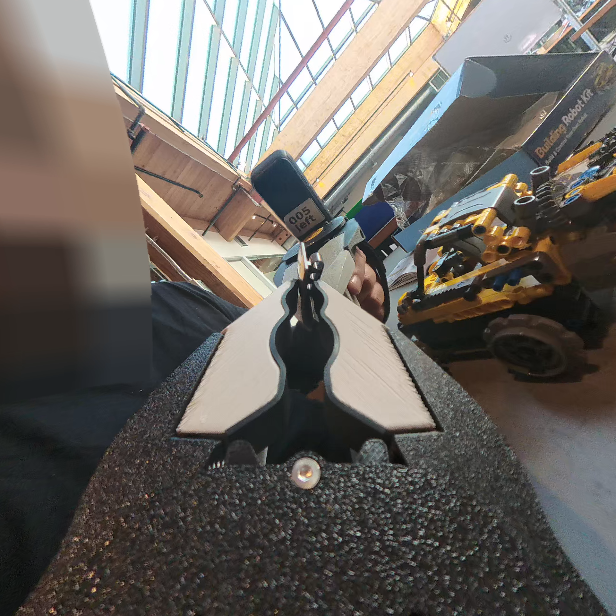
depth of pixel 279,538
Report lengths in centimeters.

4.3 centimeters, roughly.

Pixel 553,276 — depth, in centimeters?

12.6 centimeters from the camera.

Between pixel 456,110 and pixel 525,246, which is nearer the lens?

Pixel 525,246, it seems.

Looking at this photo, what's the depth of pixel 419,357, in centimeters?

8.5 centimeters, roughly.

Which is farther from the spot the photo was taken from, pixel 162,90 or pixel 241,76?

That would be pixel 241,76.

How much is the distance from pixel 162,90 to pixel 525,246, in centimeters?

Roughly 530.7 centimeters in a straight line.

